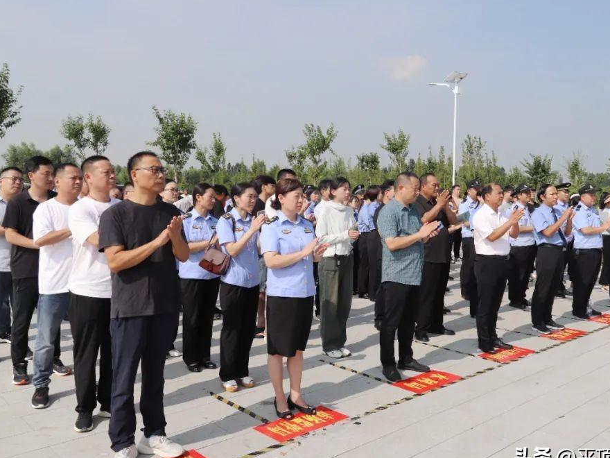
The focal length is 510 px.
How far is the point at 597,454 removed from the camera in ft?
10.5

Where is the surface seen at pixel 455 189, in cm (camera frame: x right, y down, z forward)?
(300, -78, 1009)

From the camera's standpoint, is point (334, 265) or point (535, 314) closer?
point (334, 265)

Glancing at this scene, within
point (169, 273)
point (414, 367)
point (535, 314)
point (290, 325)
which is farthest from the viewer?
point (535, 314)

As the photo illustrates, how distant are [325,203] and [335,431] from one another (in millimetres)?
2557

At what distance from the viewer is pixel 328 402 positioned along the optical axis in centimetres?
407

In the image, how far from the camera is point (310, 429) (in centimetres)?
355

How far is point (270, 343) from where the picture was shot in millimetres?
3733

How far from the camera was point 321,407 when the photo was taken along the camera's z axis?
3951 mm

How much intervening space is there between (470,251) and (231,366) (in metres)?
5.03

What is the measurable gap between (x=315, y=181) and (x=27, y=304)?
18.6 m

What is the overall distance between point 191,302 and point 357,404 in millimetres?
1771

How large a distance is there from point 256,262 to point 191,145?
18.9 metres

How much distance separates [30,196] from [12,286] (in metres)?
0.87

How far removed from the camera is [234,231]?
14.1ft

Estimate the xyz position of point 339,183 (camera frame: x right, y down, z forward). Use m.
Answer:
(0.36, -0.48, 5.34)

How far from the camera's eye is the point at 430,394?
13.8 ft

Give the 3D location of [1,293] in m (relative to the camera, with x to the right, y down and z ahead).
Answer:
(-2.84, 0.60, 4.79)

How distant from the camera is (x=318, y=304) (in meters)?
7.28

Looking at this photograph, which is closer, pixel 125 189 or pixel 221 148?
pixel 125 189

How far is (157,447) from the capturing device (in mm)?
3155

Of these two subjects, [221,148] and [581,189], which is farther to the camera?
[221,148]

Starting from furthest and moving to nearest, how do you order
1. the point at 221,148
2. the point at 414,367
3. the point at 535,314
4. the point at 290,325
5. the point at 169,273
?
the point at 221,148 > the point at 535,314 > the point at 414,367 > the point at 290,325 > the point at 169,273
